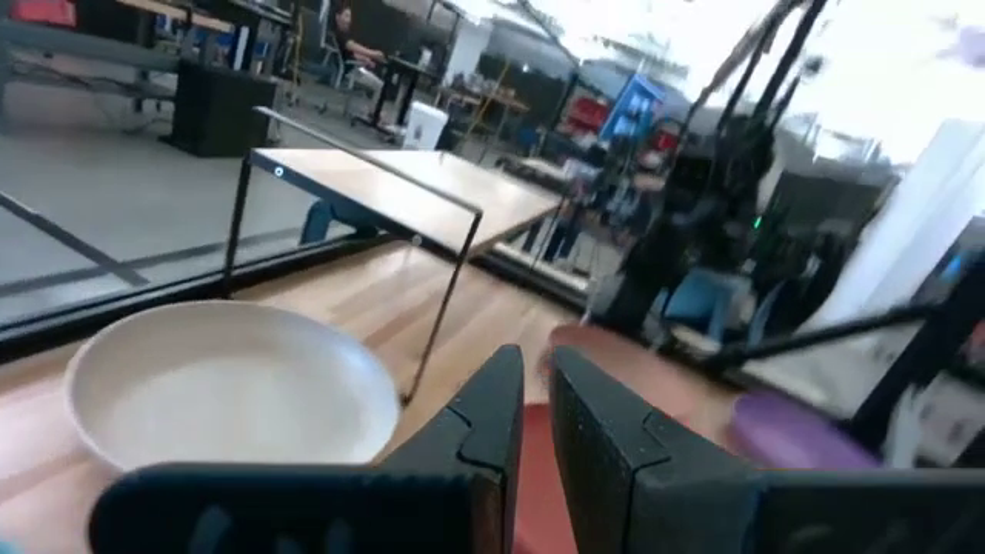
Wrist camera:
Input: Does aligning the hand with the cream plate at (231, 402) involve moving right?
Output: No
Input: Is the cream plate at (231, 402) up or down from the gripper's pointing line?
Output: Down
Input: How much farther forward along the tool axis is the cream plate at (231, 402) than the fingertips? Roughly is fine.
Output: 0.20 m
